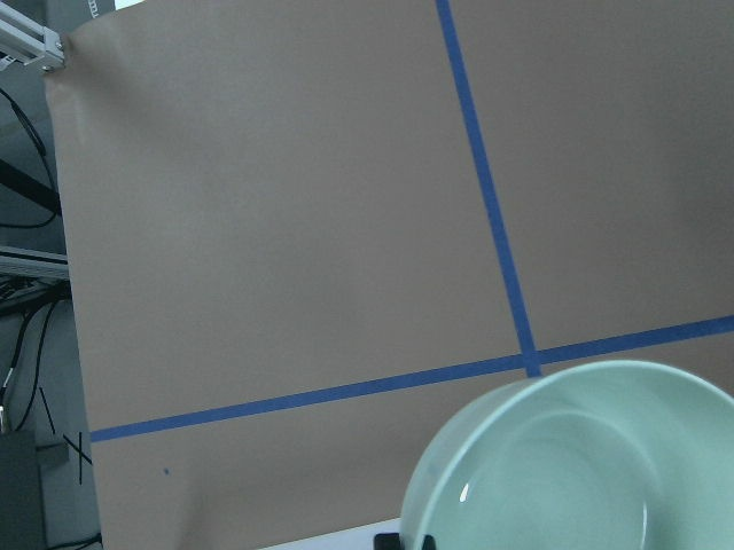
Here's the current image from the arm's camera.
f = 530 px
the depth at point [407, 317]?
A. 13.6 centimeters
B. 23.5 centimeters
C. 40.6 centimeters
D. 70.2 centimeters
C.
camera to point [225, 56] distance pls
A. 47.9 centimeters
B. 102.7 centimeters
A.
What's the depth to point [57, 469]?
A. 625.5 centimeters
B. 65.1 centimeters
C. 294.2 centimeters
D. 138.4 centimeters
D.
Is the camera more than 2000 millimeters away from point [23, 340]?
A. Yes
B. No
B.
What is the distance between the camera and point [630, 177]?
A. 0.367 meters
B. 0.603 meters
A.
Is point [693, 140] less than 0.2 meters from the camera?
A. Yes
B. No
B.
